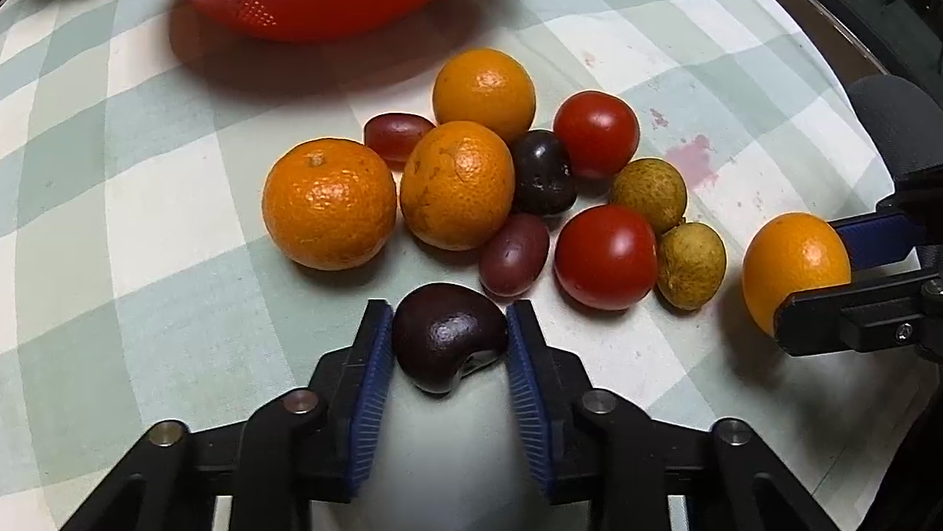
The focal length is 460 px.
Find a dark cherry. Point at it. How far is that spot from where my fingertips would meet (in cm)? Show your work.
Where the fingertips would meet: pixel (446, 318), depth: about 13.1 cm
Dark cherry: pixel (449, 349), depth: about 10.8 cm
Ahead = object depth - fingertip depth = 10.8 - 13.1 = -2.3 cm
Right of the fingertips: about 0.1 cm
Down from the fingertips: about 0.2 cm
Total distance = sqrt(ahead^2 + right^2 + down^2) = sqrt((-2.3)^2 + 0.1^2 + 0.2^2) = 2.3 cm
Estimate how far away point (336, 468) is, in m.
0.065
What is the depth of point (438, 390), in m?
0.112
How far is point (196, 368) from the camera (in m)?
0.116
